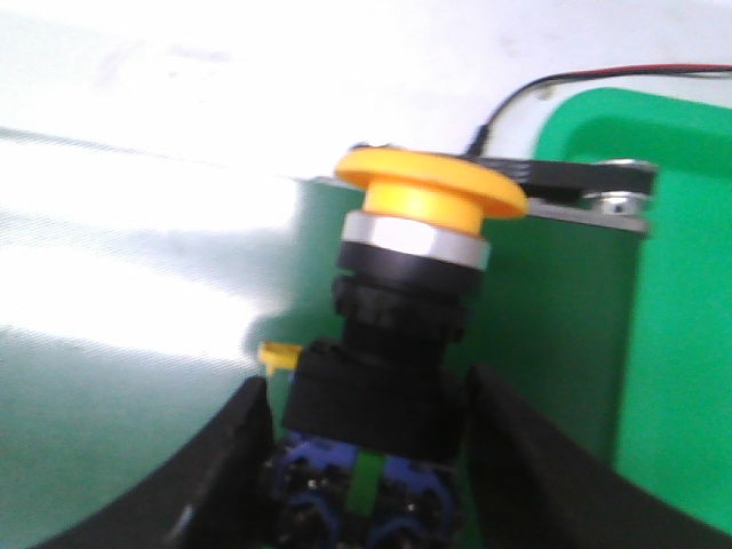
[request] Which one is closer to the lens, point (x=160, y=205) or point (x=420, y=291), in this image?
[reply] Point (x=420, y=291)
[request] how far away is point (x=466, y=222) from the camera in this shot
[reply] 10.8 centimeters
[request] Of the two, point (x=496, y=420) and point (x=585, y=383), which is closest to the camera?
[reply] Point (x=496, y=420)
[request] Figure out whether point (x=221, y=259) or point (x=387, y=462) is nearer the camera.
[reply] Point (x=387, y=462)
